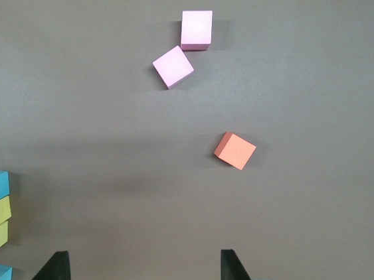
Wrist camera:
1. My hand camera: how far up or down to the loose orange block at pixel (x=234, y=150) from my aim (centimeters)?
Up by 3.5 cm.
2. How should I move, left or right, to get my gripper in line with the loose orange block at pixel (x=234, y=150)?
Right.
3. how much further does the gripper need to advance to be level with the loose orange block at pixel (x=234, y=150)
I need it in centimeters.
38.6 cm.
